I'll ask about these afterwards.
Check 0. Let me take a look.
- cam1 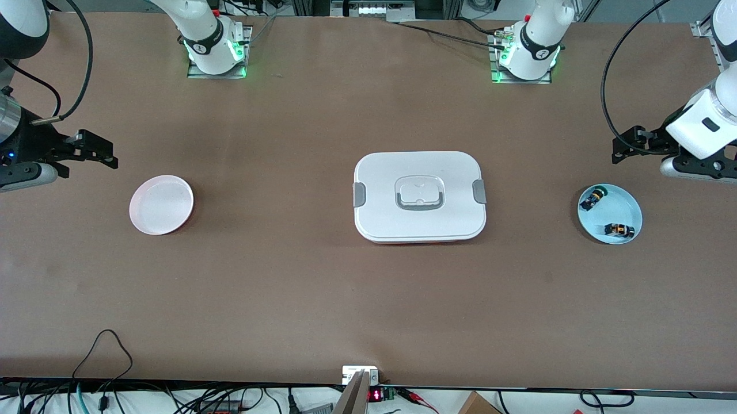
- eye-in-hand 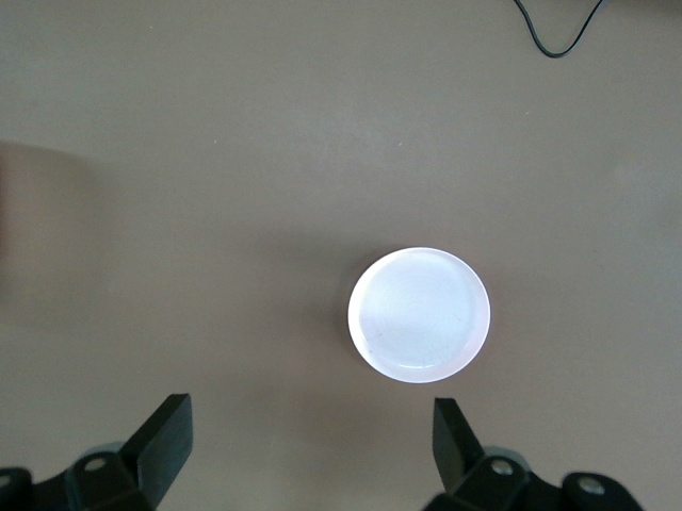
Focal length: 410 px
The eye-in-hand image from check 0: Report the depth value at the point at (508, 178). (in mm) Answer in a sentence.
The z-distance from the camera to the point at (508, 178) is 525 millimetres.
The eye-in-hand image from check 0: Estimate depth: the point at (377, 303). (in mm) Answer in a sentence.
In camera coordinates, the point at (377, 303) has a depth of 556 millimetres.
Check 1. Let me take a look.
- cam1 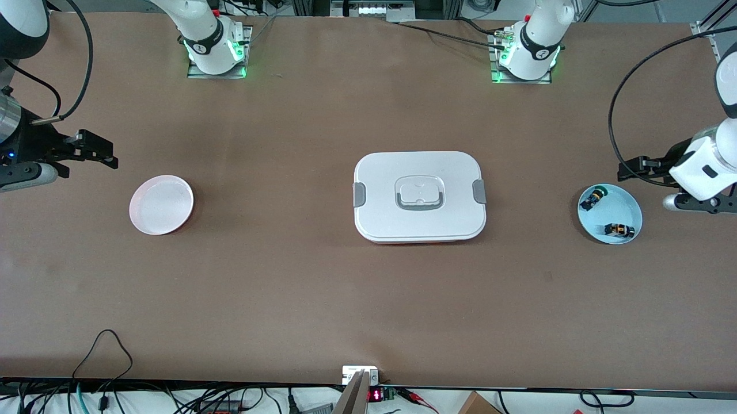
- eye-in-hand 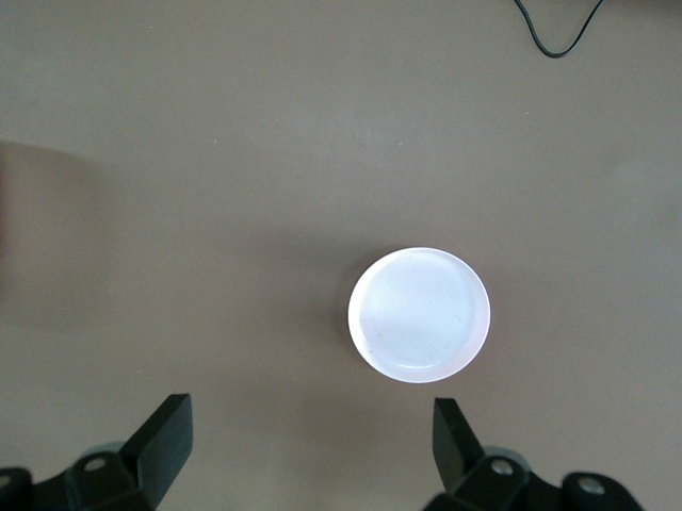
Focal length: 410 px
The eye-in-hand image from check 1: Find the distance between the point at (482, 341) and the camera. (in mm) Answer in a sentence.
Measured from the camera, the point at (482, 341) is 547 millimetres away.
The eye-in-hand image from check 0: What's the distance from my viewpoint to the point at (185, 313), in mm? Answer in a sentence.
The estimated depth of the point at (185, 313) from the camera is 583 millimetres.
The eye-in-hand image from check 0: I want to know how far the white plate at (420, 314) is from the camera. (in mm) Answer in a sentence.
In camera coordinates, the white plate at (420, 314) has a depth of 556 millimetres.
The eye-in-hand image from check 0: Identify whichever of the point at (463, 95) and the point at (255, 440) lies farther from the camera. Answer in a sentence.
Depth comparison of the point at (463, 95) and the point at (255, 440): the farther is the point at (255, 440).
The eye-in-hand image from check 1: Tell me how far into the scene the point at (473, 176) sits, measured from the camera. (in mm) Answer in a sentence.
The distance from the camera to the point at (473, 176) is 527 millimetres.
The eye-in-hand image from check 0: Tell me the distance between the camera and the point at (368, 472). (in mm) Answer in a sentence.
The camera sees the point at (368, 472) at a depth of 606 millimetres.
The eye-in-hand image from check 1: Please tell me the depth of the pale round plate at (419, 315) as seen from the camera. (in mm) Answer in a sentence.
Looking through the camera, the pale round plate at (419, 315) is about 556 millimetres away.
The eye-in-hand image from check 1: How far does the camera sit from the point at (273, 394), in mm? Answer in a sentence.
As far as I can tell, the point at (273, 394) is 595 millimetres from the camera.
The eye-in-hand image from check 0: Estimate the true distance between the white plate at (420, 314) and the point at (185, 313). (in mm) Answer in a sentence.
The actual distance between the white plate at (420, 314) and the point at (185, 313) is close to 328 millimetres.
